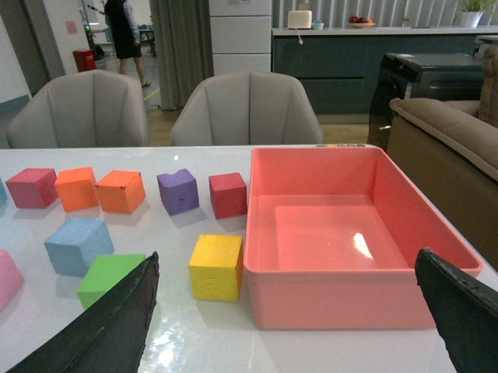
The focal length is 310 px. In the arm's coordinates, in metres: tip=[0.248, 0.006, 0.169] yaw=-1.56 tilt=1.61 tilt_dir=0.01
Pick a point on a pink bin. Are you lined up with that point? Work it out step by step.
Pink bin: at (354, 295)
Spot straight below the gripper: below the picture
Offset right in the picture: about 0.097 m
Offset up in the picture: about 0.160 m
Picture right, in the arm's axes = (cos(yaw), sin(yaw)) = (cos(-1.56), sin(-1.56)) = (0.011, -1.000)
Picture up, in the arm's axes = (-sin(yaw), cos(yaw)) = (1.000, 0.011)
Move = offset right * picture right + offset up * picture up = 0.097 * (0.011, -1.000) + 0.160 * (1.000, 0.011) = (0.161, -0.095) m
Target = tip + move = (0.248, 0.006) + (0.161, -0.095) = (0.409, -0.089) m
Length of the move = sqrt(0.161^2 + (-0.095)^2) = 0.187 m
Lined up (within 0.02 m)? 0.187 >= 0.02, so no
